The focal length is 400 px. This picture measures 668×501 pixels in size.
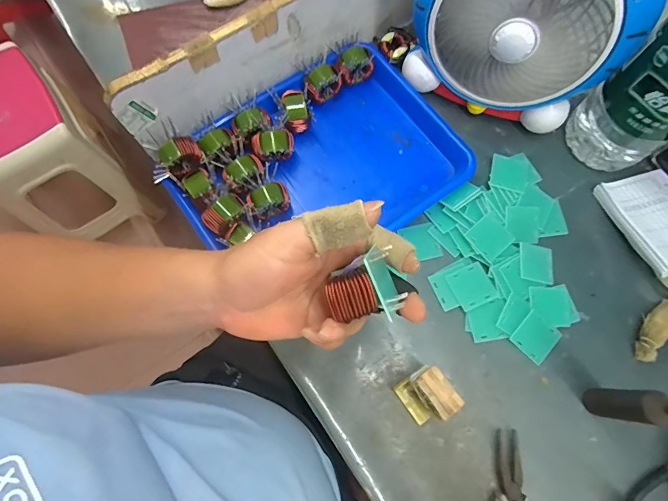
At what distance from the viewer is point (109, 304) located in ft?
0.933

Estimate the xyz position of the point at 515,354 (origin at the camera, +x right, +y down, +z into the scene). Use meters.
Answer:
(0.207, 0.118, 0.451)

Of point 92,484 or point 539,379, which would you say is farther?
point 539,379

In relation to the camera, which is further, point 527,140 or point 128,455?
point 527,140

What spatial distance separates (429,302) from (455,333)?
46mm

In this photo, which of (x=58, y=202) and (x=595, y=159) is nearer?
(x=595, y=159)

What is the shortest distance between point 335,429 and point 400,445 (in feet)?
0.232

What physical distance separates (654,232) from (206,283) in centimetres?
51.3

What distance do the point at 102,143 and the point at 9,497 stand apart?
1298mm

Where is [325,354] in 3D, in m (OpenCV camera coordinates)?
(-0.010, 0.118, 0.451)

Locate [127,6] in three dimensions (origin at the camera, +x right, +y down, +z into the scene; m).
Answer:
(-0.309, -0.365, 0.592)

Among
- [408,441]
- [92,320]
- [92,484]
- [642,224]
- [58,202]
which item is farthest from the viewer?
[58,202]

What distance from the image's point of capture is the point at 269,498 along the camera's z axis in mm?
300

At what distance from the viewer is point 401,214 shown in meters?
0.484

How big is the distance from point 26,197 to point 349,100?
0.819 m

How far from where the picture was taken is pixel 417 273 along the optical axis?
47.7 centimetres

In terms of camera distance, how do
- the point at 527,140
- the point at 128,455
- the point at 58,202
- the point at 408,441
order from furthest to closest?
the point at 58,202 > the point at 527,140 > the point at 408,441 > the point at 128,455

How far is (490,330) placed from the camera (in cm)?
45.4

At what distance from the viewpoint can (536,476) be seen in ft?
1.366

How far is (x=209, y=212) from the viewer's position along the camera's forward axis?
1.479ft

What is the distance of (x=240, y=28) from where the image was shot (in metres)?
0.429

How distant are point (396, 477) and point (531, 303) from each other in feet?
0.804

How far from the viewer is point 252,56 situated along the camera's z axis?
46.2 cm
